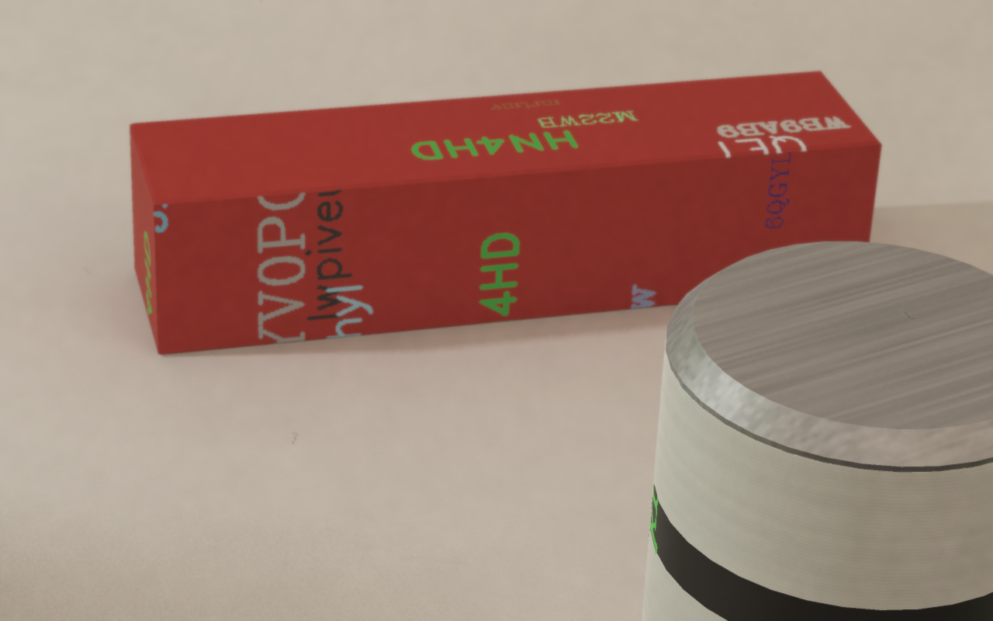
The z-distance from the camera to the point at <831, 393> is 398 millimeters.
The point at <351, 442> has a depth from the camera of 603 millimeters.
In the comparison between the point at <982, 452> and the point at <74, 274>, the closer to the camera is the point at <982, 452>.
The offset in depth of the point at <840, 155> relative to the point at <811, 616> is 247 millimeters.
The box at <483, 206> lies at roughly 633 millimeters from the camera.
The depth of the point at <607, 281> is 653 millimeters.
A string stretched from the point at <840, 155> to the box at <483, 206> would measure 92 millimeters.
